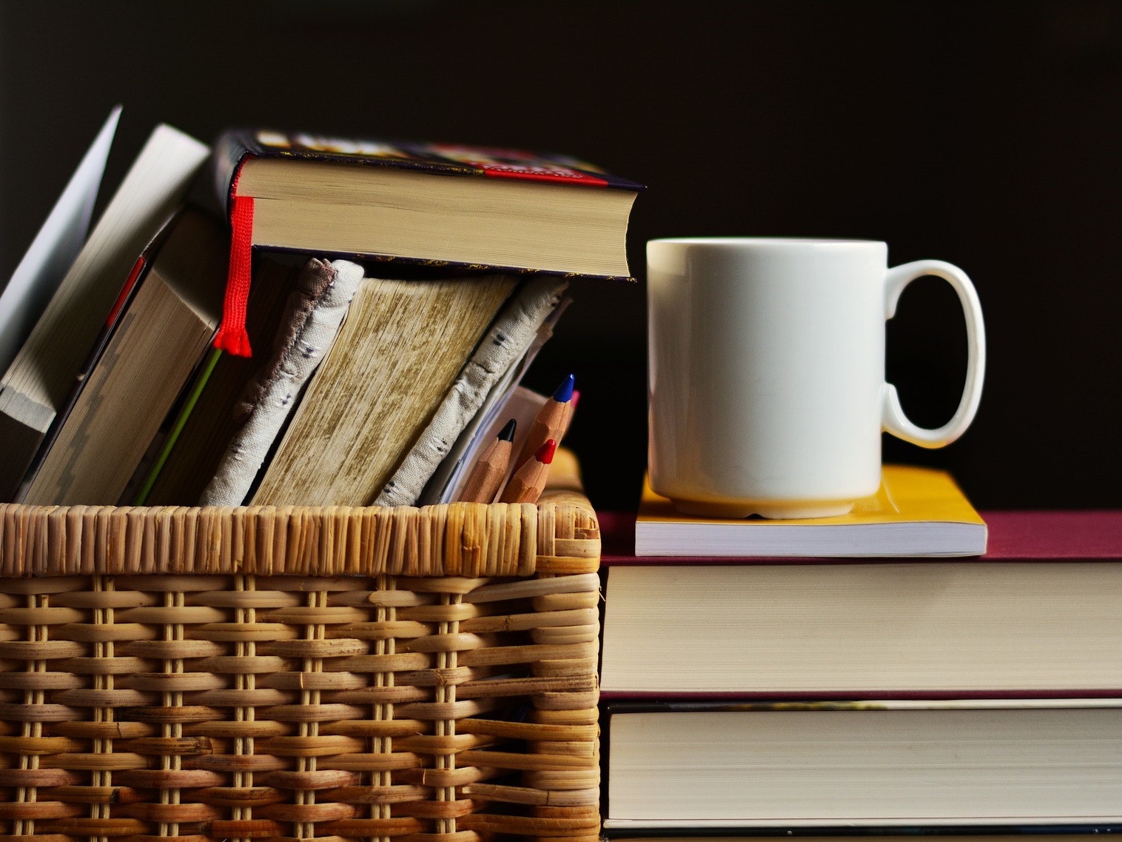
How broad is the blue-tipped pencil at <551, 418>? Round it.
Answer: 0.01 meters
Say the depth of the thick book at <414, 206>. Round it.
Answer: 0.52 meters
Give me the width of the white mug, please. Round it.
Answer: 0.12 meters
